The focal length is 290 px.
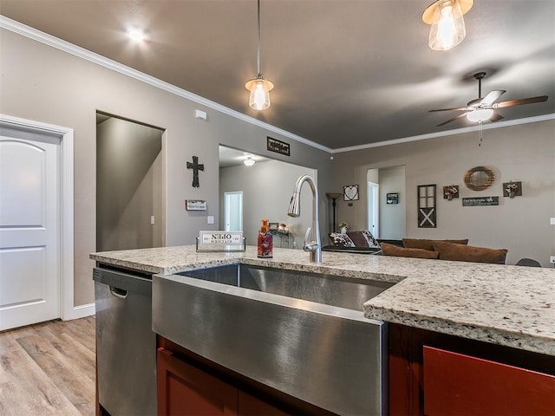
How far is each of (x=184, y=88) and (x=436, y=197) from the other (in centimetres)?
497

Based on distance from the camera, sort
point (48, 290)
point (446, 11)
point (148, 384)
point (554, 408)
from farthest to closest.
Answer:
point (48, 290)
point (446, 11)
point (148, 384)
point (554, 408)

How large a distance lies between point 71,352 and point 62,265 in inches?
37.5

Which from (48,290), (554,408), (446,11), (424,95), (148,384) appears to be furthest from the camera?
(424,95)

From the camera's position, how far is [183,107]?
380 cm

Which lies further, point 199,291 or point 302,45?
point 302,45

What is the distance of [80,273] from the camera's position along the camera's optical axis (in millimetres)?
2854

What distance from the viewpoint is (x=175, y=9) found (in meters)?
2.30

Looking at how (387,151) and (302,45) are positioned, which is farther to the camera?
(387,151)

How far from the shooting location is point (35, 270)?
267 centimetres

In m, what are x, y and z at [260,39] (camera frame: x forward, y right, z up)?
(2.66, -0.16, 1.55)

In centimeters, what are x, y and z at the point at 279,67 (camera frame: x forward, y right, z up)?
(315, 2, 153)

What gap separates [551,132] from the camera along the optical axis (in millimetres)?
4758

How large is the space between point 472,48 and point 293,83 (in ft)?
6.04

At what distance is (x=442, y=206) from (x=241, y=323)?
593cm

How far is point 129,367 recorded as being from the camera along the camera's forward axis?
3.95ft

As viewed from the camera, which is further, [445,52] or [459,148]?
[459,148]

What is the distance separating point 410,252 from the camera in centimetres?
267

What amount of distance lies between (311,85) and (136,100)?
2.08m

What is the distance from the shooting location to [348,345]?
1.93ft

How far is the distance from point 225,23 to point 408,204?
5.04m

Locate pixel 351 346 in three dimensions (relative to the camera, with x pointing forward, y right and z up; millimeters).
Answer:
(585, 150, -279)

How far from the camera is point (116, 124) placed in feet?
14.8
